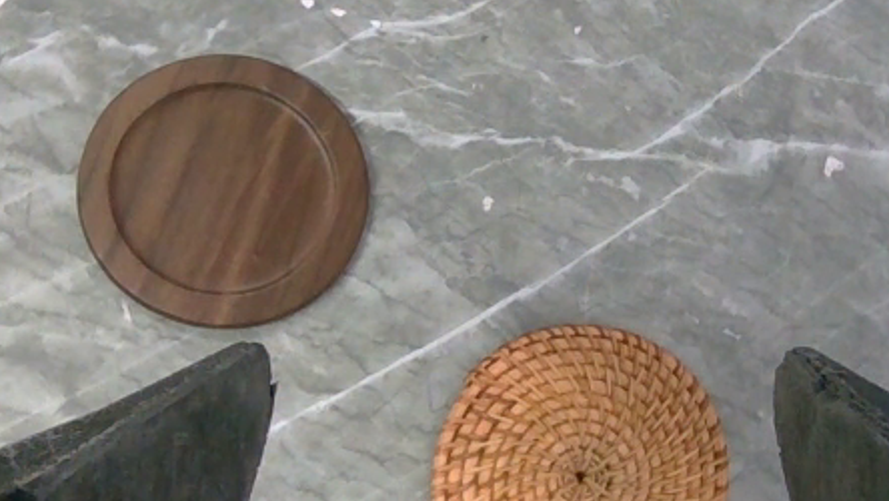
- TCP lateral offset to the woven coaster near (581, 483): 0.6in right
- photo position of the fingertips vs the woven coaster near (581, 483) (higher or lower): higher
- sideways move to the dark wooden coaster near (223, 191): 4.0in left
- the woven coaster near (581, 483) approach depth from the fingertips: 2.1in
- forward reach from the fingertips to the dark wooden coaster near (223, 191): 4.5in
